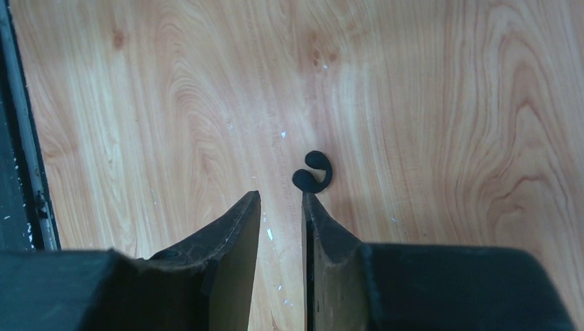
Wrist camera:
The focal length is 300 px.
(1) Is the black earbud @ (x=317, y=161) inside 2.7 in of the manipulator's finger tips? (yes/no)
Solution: Yes.
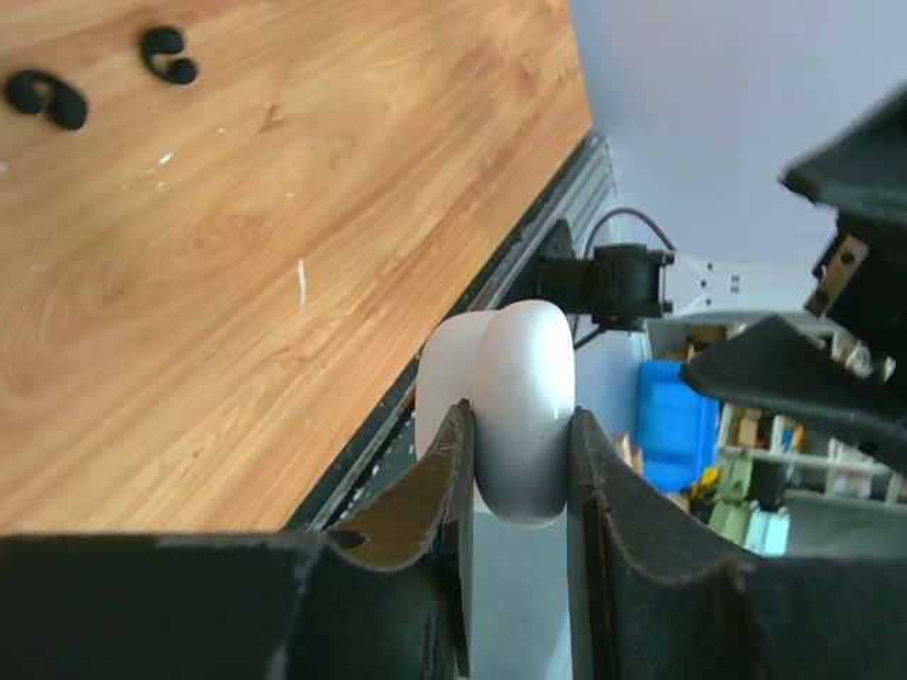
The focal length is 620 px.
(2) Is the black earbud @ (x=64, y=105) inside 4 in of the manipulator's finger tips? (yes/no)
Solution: No.
